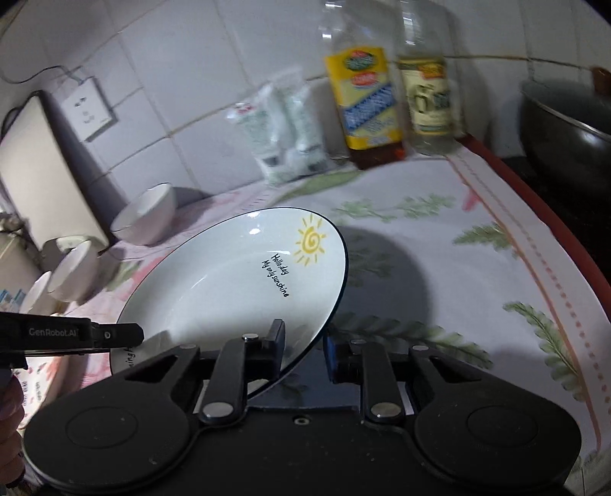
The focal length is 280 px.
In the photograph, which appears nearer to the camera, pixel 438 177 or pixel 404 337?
pixel 404 337

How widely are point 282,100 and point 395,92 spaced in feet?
0.47

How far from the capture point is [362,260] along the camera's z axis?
249 millimetres

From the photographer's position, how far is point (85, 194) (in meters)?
0.39

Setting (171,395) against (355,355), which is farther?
(355,355)

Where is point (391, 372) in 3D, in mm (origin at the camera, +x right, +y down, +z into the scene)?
(25, 31, 73)

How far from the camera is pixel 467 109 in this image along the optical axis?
13.15 inches

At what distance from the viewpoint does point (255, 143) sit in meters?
0.34

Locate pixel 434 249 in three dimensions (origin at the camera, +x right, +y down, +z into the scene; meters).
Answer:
(0.117, -0.013, 0.231)

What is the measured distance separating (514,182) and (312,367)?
0.980ft

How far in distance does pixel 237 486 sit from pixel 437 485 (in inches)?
1.37

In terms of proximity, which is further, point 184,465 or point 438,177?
point 438,177

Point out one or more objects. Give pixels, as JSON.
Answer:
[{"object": "black wok", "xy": [565, 130]}]

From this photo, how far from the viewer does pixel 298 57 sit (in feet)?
1.00

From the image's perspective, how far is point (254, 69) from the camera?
31.5 centimetres

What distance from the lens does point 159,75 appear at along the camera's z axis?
305 millimetres

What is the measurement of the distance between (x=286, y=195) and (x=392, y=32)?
26.1 cm

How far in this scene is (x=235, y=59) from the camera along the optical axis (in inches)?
11.92
